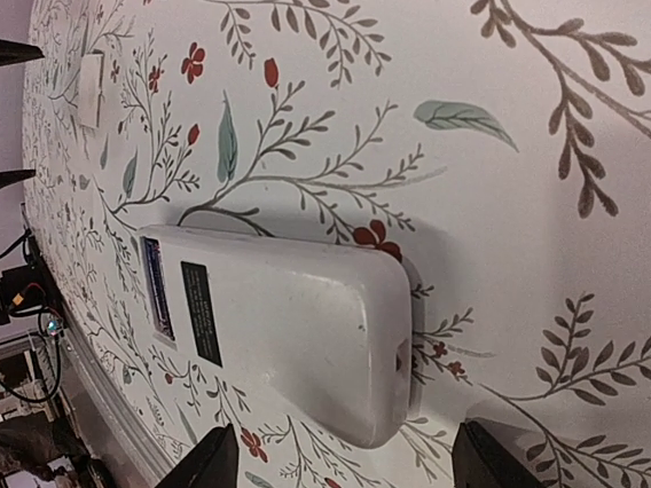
The depth at the remote @ <303, 317> is ten centimetres.
Along the camera's viewing axis, the spot at pixel <564, 417> is seven centimetres out.
Relative to the camera, the spot at pixel <191, 233> sits at a depth of thirteen centimetres.
Looking through the camera, the spot at pixel <535, 94> is about seven centimetres away.
Seen from the camera, the spot at pixel <259, 283> lies at a depth of ten centimetres.
The actual distance between the spot at pixel <191, 233> and the remote @ <303, 317> is close to six centimetres.
The estimated depth of the spot at pixel <382, 22> from the camera is nine centimetres.
From the lens, the spot at pixel <386, 28> is about nine centimetres away.
